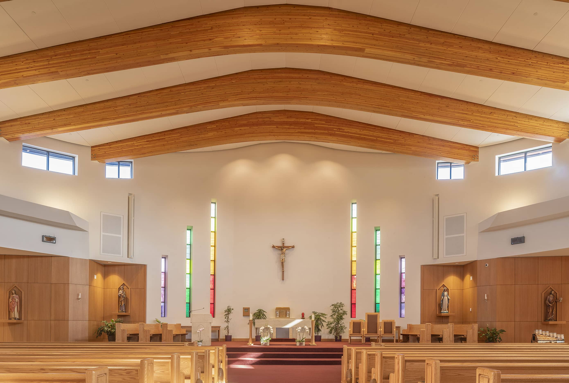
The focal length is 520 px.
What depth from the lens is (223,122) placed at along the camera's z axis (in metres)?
13.2

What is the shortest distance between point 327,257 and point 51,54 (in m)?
9.08

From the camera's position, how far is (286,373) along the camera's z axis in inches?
374

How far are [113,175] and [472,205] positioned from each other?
9.34 metres

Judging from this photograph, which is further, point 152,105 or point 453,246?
point 453,246

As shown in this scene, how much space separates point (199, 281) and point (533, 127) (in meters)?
9.11

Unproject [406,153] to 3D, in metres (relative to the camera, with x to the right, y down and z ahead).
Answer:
(3.12, -0.98, 13.38)

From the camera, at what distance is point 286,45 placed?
27.5ft

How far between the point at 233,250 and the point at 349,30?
322 inches

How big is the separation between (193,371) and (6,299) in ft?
28.0

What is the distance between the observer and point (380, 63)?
9.77 metres

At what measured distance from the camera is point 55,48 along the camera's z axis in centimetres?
838

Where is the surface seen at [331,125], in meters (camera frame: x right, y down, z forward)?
(1.19, -1.69, 13.40)

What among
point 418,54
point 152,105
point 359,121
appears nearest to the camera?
point 418,54

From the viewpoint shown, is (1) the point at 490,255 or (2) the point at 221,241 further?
(2) the point at 221,241

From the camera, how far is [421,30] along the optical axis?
828 cm

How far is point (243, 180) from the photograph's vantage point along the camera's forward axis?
1513cm

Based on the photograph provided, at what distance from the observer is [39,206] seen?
1104cm

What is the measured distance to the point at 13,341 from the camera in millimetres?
11094

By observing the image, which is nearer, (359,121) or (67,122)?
(67,122)

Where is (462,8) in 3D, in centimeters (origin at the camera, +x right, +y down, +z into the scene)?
(255, -263, 752)

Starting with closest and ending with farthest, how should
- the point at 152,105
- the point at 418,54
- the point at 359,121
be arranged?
the point at 418,54 < the point at 152,105 < the point at 359,121

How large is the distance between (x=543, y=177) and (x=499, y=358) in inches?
338
